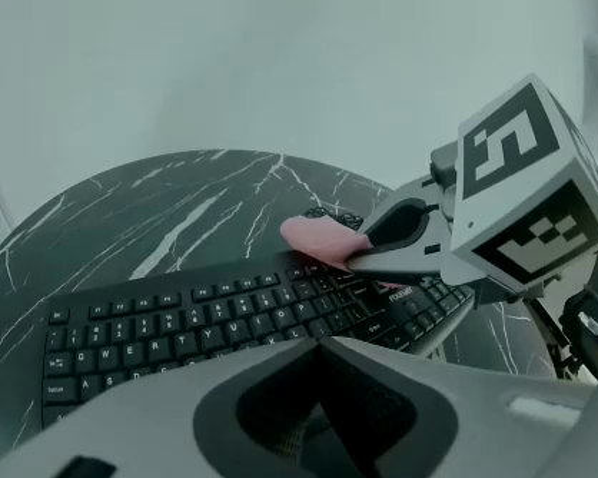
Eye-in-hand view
Looking at this photo, is point (318, 238) farther from the camera than point (369, 169)? (Y/N) N
Out of point (316, 56) and point (269, 299), which is closer in? point (269, 299)
Which object, point (428, 148) or point (384, 279), has more distance to the camera? point (428, 148)
How far is point (324, 75) from me, looking through this camera? A rough figure will do. 0.57 m
Could you tell me how far apart point (369, 169) and point (318, 238) really are? A rough figure will do. 0.71 m
how far point (316, 56) from point (324, 75)
A rough figure will do. 0.06 m
Estimate, in the real 3D scene, the distance from point (269, 299) to point (384, 279). A rough figure will do. 0.10 m
